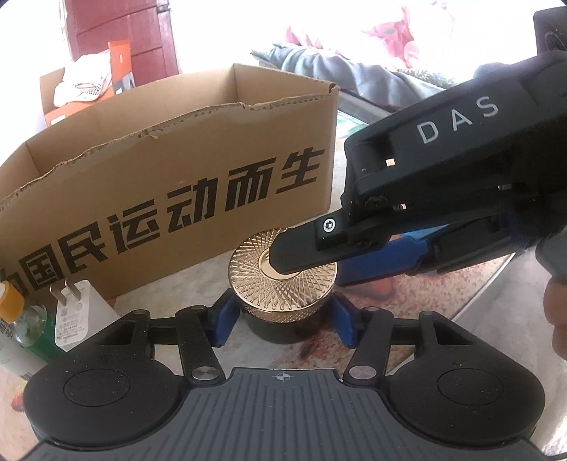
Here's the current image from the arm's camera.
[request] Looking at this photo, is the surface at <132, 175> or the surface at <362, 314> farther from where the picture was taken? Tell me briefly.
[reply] The surface at <132, 175> is deeper.
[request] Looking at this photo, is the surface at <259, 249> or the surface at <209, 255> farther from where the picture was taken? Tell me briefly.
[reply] The surface at <209, 255> is deeper.
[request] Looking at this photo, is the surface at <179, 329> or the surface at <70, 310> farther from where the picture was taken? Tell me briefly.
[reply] The surface at <70, 310> is deeper.
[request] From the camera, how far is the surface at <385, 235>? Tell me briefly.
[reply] Somewhere near 7.9 cm.
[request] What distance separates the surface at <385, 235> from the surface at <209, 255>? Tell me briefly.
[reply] The distance is about 14.6 cm.
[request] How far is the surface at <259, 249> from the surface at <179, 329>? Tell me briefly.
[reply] They're about 6.5 cm apart.
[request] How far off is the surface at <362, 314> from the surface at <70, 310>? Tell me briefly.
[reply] About 15.4 cm.
